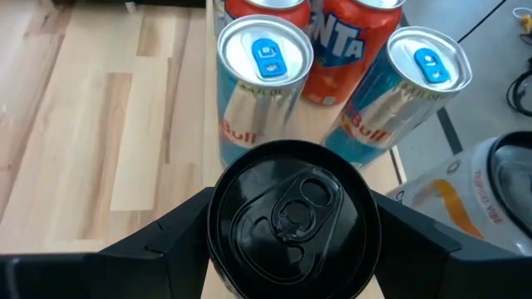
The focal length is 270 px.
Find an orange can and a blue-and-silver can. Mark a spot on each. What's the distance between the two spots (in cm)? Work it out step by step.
Orange can: at (287, 12), depth ≈ 18.7 cm
Blue-and-silver can: at (418, 75), depth ≈ 15.6 cm
Offset across the image ≈ 9.0 cm
Depth offset = 18.7 - 15.6 = 3.1 cm
Total distance = sqrt(offset across the image^2 + depth offset^2) = sqrt(9.0^2 + 3.1^2) = 9.5 cm
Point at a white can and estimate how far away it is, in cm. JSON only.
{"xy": [471, 193], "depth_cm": 10.4}
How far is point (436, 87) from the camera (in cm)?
15.4
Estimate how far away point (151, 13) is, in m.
0.392
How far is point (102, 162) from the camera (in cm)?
28.8
